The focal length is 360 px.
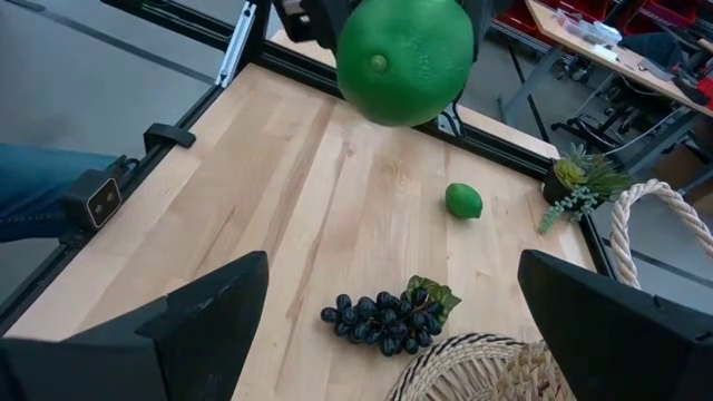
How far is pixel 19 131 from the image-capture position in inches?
50.91

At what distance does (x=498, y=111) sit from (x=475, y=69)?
631 mm

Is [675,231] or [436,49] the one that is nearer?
[436,49]

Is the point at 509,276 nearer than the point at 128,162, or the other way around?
the point at 128,162

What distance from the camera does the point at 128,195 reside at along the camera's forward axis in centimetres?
41.3

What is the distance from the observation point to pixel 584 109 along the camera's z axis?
3.206 m

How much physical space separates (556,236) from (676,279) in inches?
90.71

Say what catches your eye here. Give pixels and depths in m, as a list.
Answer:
- table (301,167): 0.541 m

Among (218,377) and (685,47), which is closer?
(218,377)

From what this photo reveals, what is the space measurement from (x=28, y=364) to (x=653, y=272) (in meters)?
2.862

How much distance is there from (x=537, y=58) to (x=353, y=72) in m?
4.234

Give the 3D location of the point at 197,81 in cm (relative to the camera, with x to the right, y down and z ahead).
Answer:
(-80.5, -60.8, 180.0)

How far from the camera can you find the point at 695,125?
2.467m

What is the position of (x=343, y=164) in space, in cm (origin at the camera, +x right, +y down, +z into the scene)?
(-2.2, -6.2, 57.8)

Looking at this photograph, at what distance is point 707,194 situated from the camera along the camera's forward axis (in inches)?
105.05

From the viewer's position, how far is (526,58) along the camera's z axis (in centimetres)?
370.5

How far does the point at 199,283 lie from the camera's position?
8.1 cm

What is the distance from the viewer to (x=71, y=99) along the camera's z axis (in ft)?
4.816
